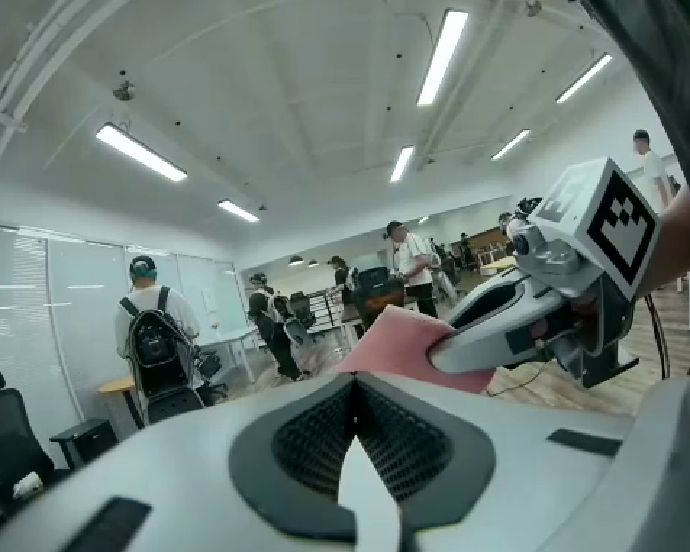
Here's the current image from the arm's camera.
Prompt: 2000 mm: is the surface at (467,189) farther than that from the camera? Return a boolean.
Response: true

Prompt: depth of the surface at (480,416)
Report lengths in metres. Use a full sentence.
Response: The camera sees the surface at (480,416) at a depth of 0.062 m.

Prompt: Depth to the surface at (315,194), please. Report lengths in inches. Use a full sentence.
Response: The surface at (315,194) has a depth from the camera of 209.7 in.

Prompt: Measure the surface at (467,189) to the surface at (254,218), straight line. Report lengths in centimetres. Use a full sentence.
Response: The direct distance between the surface at (467,189) and the surface at (254,218) works out to 564.0 cm.

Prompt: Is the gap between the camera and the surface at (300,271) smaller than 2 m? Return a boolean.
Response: false

